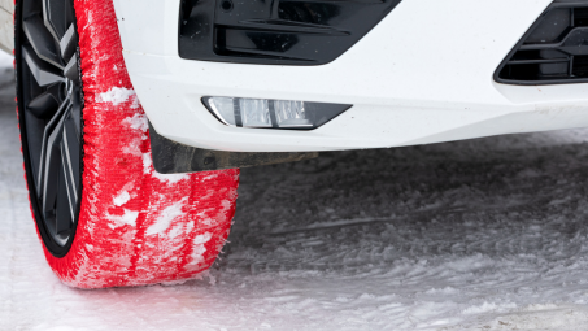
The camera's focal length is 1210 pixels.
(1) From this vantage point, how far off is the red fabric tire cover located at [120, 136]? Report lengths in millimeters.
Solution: 2102 mm
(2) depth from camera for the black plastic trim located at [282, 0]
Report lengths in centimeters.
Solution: 188 cm
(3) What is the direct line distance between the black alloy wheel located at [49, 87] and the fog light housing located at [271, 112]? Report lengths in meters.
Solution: 0.66 m
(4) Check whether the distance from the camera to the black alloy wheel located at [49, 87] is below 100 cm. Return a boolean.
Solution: False
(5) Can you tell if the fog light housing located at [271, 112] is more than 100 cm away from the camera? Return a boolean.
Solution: True
